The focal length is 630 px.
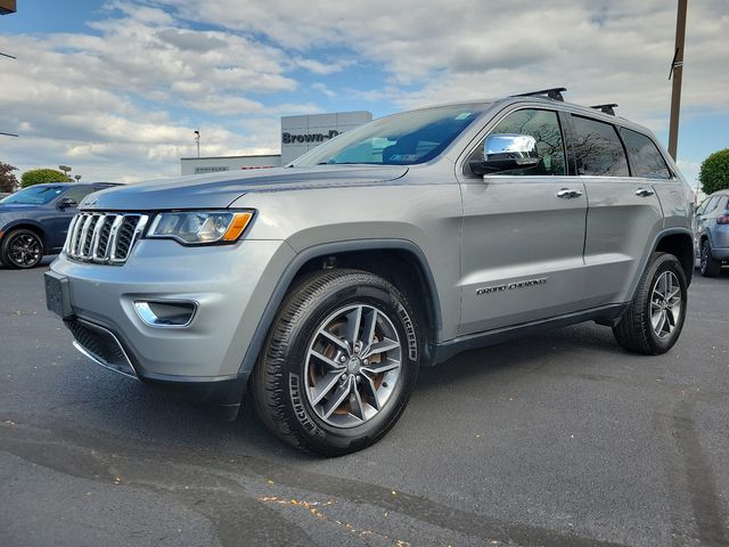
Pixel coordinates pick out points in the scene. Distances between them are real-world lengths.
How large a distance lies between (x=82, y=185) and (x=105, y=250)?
10.6 metres

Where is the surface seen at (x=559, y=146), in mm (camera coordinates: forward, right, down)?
(4191, 1302, -847)

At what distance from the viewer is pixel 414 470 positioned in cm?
290

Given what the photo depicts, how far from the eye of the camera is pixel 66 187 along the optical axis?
12266 millimetres

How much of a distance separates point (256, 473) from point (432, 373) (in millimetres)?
1936

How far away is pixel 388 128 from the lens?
165 inches

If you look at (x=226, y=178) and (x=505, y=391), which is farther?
(x=505, y=391)

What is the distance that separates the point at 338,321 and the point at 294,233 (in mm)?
552

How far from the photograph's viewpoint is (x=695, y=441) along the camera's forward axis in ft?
10.8

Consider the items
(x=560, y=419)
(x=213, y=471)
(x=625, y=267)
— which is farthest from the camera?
(x=625, y=267)

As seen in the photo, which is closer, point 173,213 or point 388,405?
point 173,213

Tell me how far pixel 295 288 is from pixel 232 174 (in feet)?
2.28

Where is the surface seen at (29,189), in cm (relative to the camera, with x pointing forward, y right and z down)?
(1252, -668, -167)

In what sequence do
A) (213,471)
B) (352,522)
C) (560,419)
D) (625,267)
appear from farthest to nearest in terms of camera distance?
(625,267) → (560,419) → (213,471) → (352,522)

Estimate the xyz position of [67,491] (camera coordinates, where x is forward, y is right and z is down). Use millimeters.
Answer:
(2637, -1244, 915)

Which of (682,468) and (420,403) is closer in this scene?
(682,468)

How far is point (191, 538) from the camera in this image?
230 cm

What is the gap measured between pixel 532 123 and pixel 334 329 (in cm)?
200

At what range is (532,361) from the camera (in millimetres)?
4844

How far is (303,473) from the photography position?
285cm

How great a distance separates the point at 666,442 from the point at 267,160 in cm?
3709

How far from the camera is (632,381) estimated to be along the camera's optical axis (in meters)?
4.36

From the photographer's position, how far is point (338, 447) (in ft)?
9.68
